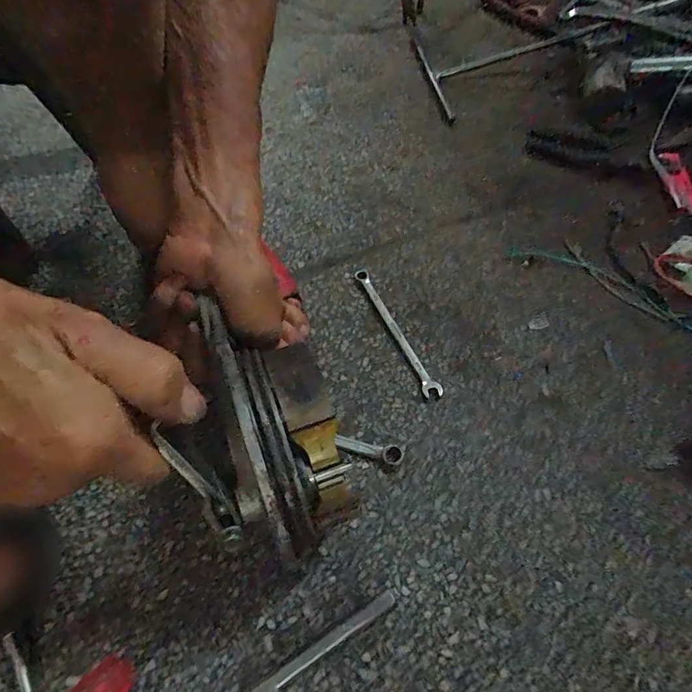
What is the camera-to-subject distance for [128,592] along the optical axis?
0.289 metres

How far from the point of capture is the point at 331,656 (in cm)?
26.9

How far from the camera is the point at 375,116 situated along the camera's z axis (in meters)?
0.544

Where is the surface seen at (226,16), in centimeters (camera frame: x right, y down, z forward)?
(-6.5, -18.1, 25.1)

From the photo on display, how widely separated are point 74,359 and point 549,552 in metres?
0.302

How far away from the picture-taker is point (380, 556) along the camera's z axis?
0.294 metres

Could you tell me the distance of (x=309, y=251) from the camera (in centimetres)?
43.6

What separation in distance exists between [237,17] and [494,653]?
0.400m

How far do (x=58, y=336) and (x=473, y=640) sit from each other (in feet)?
0.918

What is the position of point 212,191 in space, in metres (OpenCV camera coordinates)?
(-0.076, -0.088, 0.261)

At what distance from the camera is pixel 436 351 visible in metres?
0.380

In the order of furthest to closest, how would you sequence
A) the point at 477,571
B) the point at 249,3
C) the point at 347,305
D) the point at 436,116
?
the point at 436,116, the point at 347,305, the point at 477,571, the point at 249,3

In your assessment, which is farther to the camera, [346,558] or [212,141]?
[346,558]

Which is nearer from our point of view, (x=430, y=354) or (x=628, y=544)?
(x=628, y=544)

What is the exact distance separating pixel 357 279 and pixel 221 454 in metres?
0.239

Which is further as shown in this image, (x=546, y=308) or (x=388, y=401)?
(x=546, y=308)

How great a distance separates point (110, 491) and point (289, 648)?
160 millimetres

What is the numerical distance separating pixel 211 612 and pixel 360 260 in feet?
1.001

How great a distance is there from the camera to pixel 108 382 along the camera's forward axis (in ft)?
0.542

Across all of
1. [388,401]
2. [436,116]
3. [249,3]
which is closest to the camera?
[249,3]

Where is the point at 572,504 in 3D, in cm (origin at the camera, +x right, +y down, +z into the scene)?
(16.3, 11.3, 31.5)

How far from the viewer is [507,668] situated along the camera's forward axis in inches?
10.39

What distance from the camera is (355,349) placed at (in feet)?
1.240
